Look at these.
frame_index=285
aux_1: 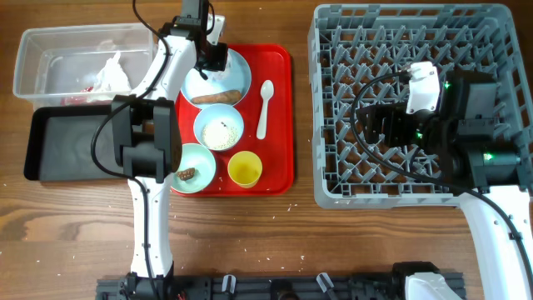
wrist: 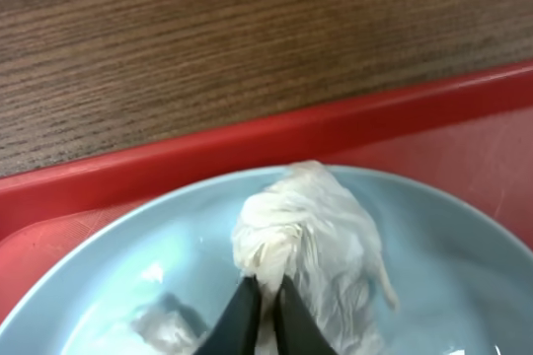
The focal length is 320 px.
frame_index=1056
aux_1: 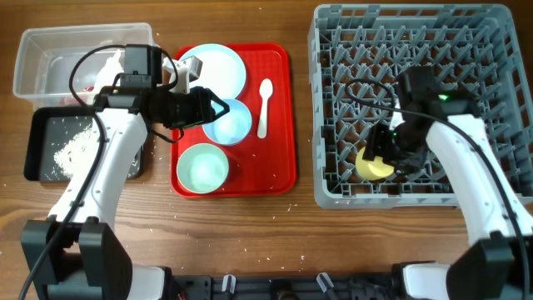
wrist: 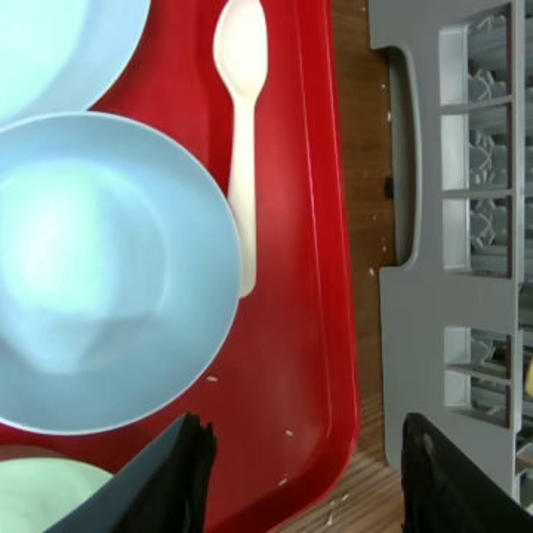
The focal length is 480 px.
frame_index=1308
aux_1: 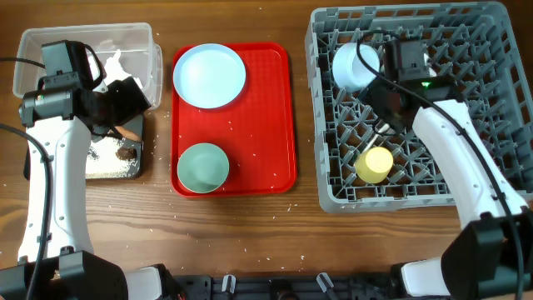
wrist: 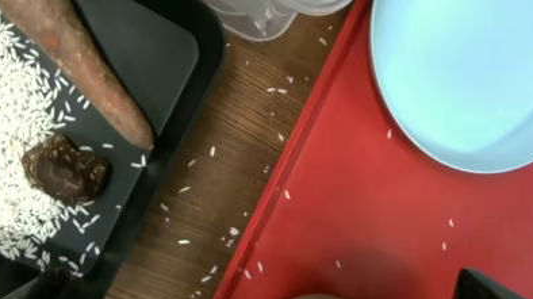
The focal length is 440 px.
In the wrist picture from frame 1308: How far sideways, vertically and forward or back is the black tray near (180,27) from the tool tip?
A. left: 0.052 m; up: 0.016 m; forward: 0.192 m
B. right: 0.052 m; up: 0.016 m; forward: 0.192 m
A
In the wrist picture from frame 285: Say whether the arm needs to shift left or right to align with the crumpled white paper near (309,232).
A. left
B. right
B
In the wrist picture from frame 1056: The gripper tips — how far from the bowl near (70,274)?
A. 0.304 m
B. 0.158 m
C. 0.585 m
B
